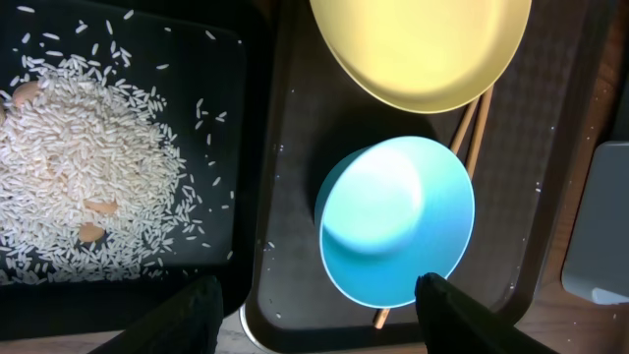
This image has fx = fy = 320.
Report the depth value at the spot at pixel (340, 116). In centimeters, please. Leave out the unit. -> 23.6
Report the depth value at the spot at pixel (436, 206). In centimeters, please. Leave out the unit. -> 25.5
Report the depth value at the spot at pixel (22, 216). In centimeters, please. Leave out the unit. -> 18.1
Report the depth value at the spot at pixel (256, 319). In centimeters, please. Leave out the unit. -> 24.1
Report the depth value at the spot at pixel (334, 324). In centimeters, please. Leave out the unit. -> 26.8
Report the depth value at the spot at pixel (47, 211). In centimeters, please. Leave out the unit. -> 18.4
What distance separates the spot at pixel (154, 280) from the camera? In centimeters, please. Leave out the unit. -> 21.3
